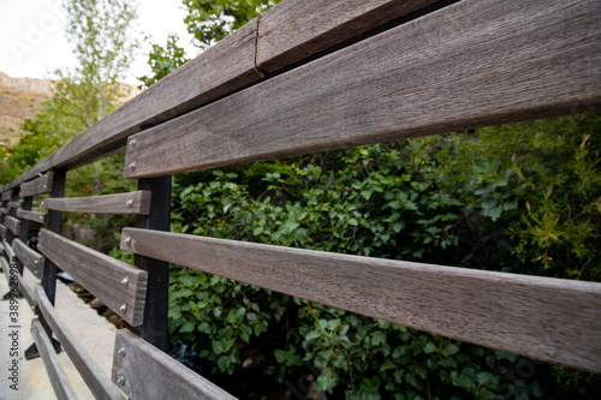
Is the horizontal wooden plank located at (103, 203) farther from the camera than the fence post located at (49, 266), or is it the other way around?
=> The fence post
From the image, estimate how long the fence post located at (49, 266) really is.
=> 1.21 metres
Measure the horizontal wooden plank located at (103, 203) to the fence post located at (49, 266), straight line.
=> 1.14 metres
